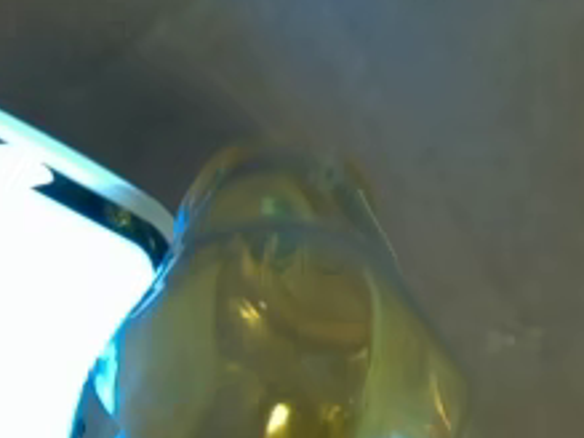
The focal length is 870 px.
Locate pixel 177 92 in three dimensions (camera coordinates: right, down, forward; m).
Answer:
(-0.033, -0.037, 0.250)

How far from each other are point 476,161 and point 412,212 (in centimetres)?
2.7

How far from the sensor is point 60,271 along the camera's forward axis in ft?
0.637

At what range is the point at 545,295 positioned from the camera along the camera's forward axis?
255 millimetres

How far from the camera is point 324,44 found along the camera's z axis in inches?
8.83

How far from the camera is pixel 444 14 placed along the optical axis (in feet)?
0.685

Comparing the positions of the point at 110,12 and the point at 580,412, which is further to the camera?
the point at 580,412

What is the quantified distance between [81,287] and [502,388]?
0.154m

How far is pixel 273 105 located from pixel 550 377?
0.409 feet

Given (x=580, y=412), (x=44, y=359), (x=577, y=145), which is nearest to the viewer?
(x=44, y=359)

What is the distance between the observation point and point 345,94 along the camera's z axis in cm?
23.3

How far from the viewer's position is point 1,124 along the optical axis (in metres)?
0.186

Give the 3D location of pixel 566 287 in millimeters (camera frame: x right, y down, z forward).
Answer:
(80, 20, 251)

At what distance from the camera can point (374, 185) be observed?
24.9 centimetres

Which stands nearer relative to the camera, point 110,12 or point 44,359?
point 44,359

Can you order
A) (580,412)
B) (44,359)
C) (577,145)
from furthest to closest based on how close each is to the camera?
(580,412)
(577,145)
(44,359)

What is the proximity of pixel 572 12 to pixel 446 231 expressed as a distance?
0.251 feet

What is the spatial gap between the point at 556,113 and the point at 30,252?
0.429ft

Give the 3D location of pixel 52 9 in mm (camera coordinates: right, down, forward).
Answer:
(-68, -60, 245)

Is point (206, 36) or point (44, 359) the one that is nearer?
point (44, 359)

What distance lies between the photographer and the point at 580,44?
0.202 m

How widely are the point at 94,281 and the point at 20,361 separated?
0.95 inches

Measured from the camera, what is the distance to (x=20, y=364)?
18.7 cm
